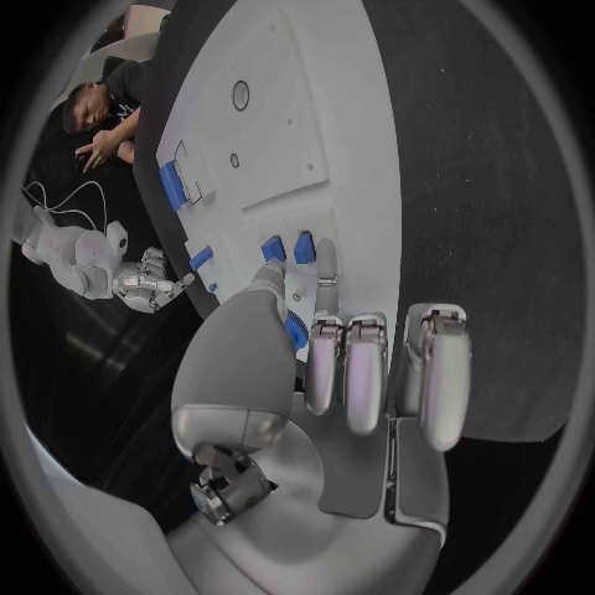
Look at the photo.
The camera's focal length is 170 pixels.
Q: how far away is the spot at pixel (196, 163) from the camera in this shot
(Unit: centimeters) Leave out the unit.
A: 15.7
Q: how far away is the spot at pixel (423, 228) from the camera in this shot
(Unit: centimeters) Leave out the unit.
A: 9.7
Q: how far away is the spot at pixel (275, 123) from the camera in this shot
(Unit: centimeters) Leave out the unit.
A: 10.0
Q: how far away is the spot at pixel (232, 278) from the camera in this shot
(Unit: centimeters) Leave out the unit.
A: 25.2
Q: how far away is the spot at pixel (207, 252) from the camera in this shot
(Unit: centimeters) Leave out the unit.
A: 23.2
Q: how far away is the spot at pixel (177, 305) from the camera in this shot
(Unit: centimeters) Leave out the unit.
A: 99.2
Q: how far away is the spot at pixel (275, 164) from the camera in this shot
(Unit: centimeters) Leave out the unit.
A: 11.9
Q: What's the 3D distance the spot at pixel (207, 252) to the spot at pixel (275, 123) in centimeters? Leave out the unit.
A: 18.7
